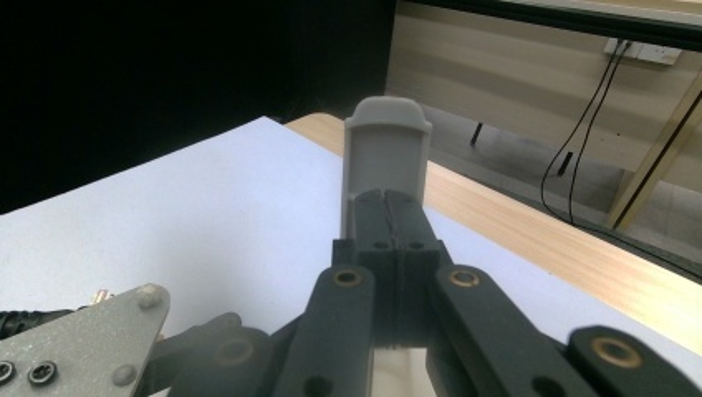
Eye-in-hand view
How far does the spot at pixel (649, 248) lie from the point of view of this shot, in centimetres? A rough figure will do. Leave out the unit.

124

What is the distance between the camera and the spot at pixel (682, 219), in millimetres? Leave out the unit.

1353

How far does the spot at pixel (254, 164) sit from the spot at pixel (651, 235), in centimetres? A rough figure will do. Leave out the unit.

149

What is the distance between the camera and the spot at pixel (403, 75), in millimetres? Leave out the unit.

1517

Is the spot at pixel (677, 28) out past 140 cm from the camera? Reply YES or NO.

NO

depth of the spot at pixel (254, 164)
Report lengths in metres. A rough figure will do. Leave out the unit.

0.41

